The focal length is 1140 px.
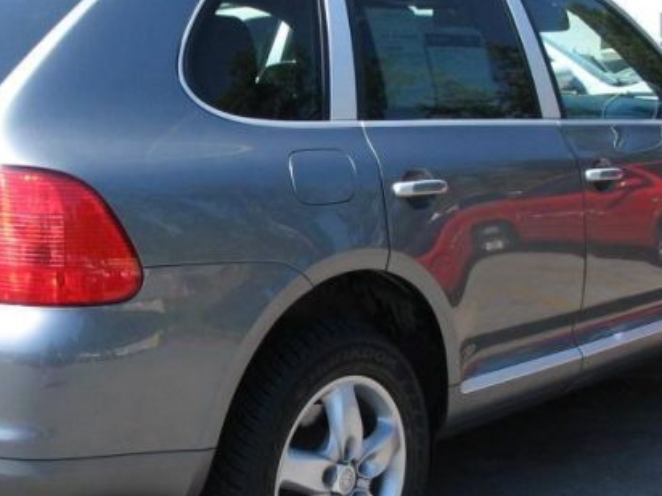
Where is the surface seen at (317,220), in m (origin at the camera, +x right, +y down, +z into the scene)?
(-0.04, -0.07, 3.00)

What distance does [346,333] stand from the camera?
3.12m

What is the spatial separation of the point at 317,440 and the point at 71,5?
1.36 m

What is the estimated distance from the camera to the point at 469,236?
3.52m

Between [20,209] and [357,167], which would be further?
[357,167]

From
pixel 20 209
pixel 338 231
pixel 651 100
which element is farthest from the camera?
pixel 651 100

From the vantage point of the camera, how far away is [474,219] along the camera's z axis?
3534 millimetres

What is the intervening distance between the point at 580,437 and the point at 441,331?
1.71 m

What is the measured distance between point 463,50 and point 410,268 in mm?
911

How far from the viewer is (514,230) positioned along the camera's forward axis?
146 inches

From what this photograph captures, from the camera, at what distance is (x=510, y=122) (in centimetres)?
384

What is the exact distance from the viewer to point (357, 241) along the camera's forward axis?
122 inches

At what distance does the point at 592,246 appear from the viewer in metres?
4.09

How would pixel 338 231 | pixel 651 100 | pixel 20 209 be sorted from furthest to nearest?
pixel 651 100 > pixel 338 231 > pixel 20 209

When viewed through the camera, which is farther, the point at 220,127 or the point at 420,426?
the point at 420,426

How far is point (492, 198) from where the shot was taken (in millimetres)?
3606

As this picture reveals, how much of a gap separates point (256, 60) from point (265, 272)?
24.4 inches

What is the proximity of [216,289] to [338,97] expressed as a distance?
2.64ft

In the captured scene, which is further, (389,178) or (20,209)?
(389,178)

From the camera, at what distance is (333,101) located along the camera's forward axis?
325 centimetres

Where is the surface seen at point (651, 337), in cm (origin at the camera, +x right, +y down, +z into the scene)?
(123, 35, 451)

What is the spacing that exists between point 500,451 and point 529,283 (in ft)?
3.87

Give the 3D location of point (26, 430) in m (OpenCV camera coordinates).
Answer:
(-0.68, 0.41, 2.50)
